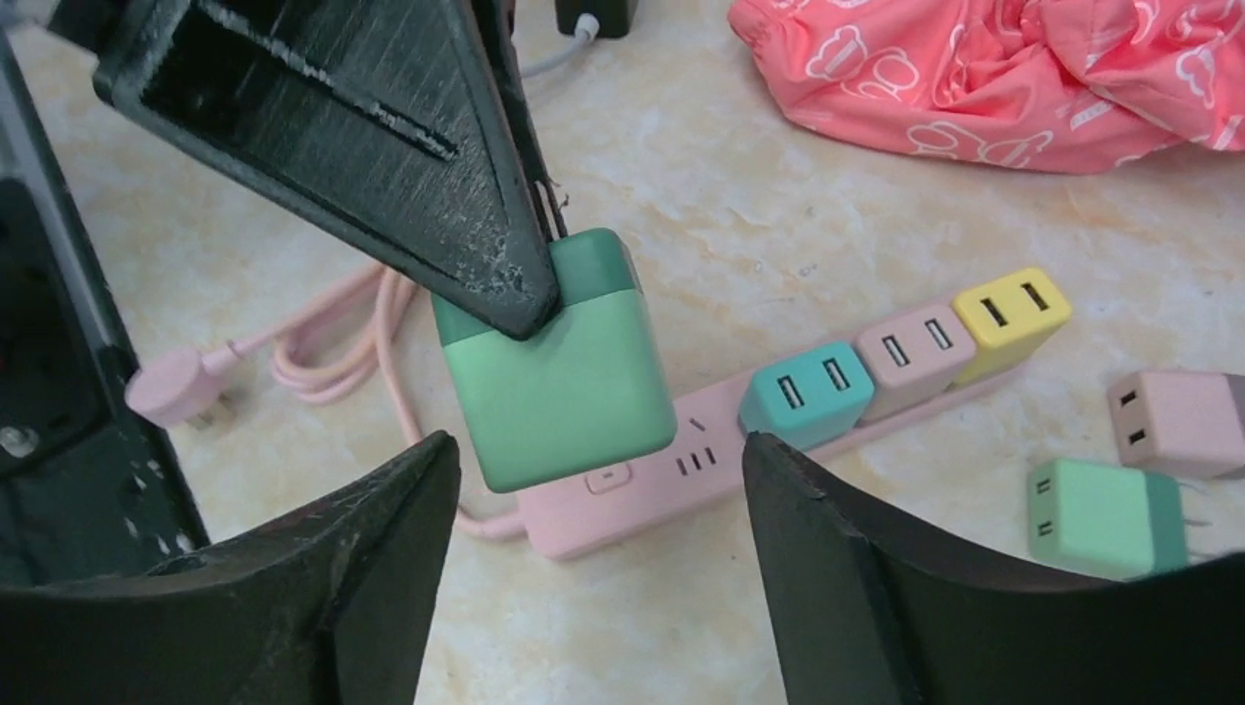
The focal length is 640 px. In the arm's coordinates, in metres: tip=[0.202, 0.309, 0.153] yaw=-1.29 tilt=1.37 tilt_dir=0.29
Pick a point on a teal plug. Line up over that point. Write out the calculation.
Teal plug: pixel (1104, 507)
Going straight down, the gripper lands at: (605, 444)
Error right in the picture ≈ 0.188 m
Error up in the picture ≈ 0.011 m (measured in the arm's xy plane; from this camera angle, the point appears below the landing spot)
Picture right, in the arm's axes = (cos(yaw), sin(yaw)) = (cos(-1.29), sin(-1.29)) = (0.277, -0.961)
Picture up, in the arm's axes = (-sin(yaw), cos(yaw)) = (0.961, 0.277)
Move = error right × picture right + error up × picture up = 0.188 × (0.277, -0.961) + 0.011 × (0.961, 0.277) = (0.063, -0.178) m
New position = tip + move = (0.202, 0.309) + (0.063, -0.178) = (0.265, 0.131) m
Distance to move = √(0.063² + (-0.178)²) = 0.189 m
Lined up to begin with (within 0.02 m)? 0.189 ≥ 0.02, so no
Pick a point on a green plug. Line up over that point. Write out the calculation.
Green plug: pixel (564, 392)
Going straight down, the gripper lands at: (605, 444)
Error right in the picture ≈ -0.006 m
Error up in the picture ≈ -0.001 m
Picture right, in the arm's axes = (cos(yaw), sin(yaw)) = (cos(-1.29), sin(-1.29)) = (0.277, -0.961)
Picture up, in the arm's axes = (-sin(yaw), cos(yaw)) = (0.961, 0.277)
Move = error right × picture right + error up × picture up = -0.006 × (0.277, -0.961) + (-0.001) × (0.961, 0.277) = (-0.003, 0.005) m
New position = tip + move = (0.202, 0.309) + (-0.003, 0.005) = (0.199, 0.314) m
Distance to move = √((-0.003)² + 0.005²) = 0.006 m
Lined up to begin with (within 0.02 m)? 0.006 < 0.02, so yes
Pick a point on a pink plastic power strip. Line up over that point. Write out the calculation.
Pink plastic power strip: pixel (585, 510)
Going straight down, the gripper lands at: (605, 444)
Error right in the picture ≈ -0.015 m
Error up in the picture ≈ 0.015 m (measured in the arm's xy plane; from this camera angle, the point appears below the landing spot)
Picture right, in the arm's axes = (cos(yaw), sin(yaw)) = (cos(-1.29), sin(-1.29)) = (0.277, -0.961)
Picture up, in the arm's axes = (-sin(yaw), cos(yaw)) = (0.961, 0.277)
Move = error right × picture right + error up × picture up = -0.015 × (0.277, -0.961) + 0.015 × (0.961, 0.277) = (0.010, 0.019) m
New position = tip + move = (0.202, 0.309) + (0.010, 0.019) = (0.212, 0.328) m
Distance to move = √(0.010² + 0.019²) = 0.021 m
Lined up to begin with (within 0.02 m)? 0.021 ≥ 0.02, so no
